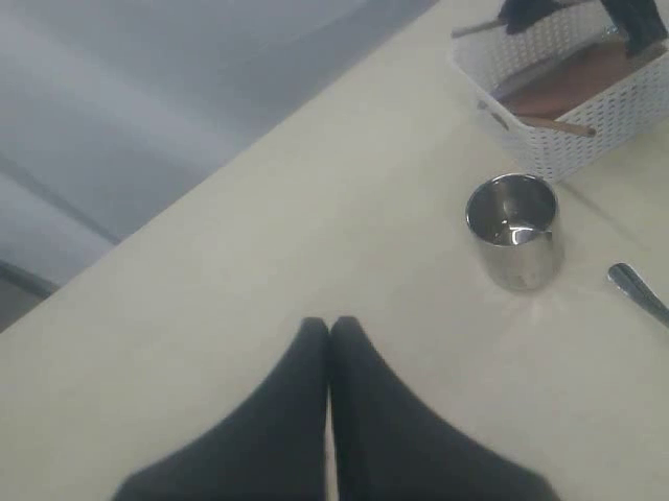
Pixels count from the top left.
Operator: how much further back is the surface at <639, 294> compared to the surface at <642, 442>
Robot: 5.4 centimeters
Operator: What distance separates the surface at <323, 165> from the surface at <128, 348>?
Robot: 24.6 centimeters
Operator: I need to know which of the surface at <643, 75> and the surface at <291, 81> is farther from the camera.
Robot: the surface at <291, 81>
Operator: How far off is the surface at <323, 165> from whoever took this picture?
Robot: 52.1 centimeters
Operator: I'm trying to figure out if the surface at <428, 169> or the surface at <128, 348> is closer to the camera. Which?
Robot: the surface at <128, 348>
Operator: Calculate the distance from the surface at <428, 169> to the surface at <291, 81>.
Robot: 30.0 centimeters
